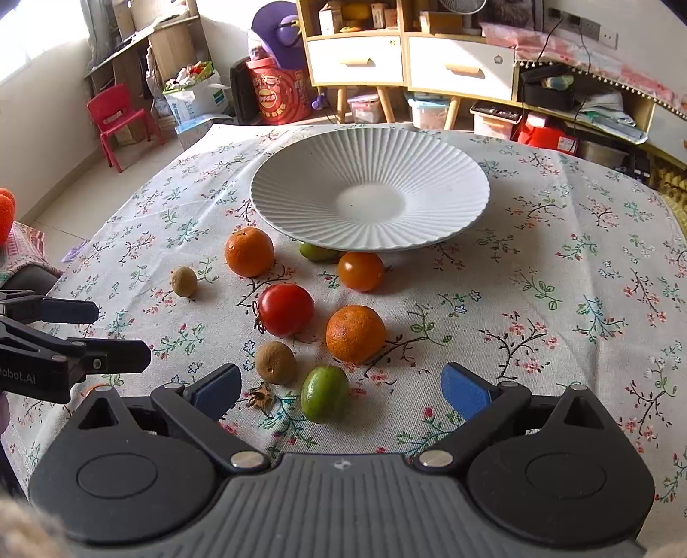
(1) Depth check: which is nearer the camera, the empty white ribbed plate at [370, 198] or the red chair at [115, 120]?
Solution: The empty white ribbed plate is closer.
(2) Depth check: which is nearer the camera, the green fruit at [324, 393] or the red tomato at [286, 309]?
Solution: The green fruit is closer.
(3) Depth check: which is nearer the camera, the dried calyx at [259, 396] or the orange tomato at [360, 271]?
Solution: The dried calyx is closer.
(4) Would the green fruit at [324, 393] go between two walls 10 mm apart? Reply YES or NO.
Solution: NO.
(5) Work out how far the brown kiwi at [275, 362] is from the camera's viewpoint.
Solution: I'd estimate 183 mm.
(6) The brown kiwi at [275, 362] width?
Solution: 26 mm
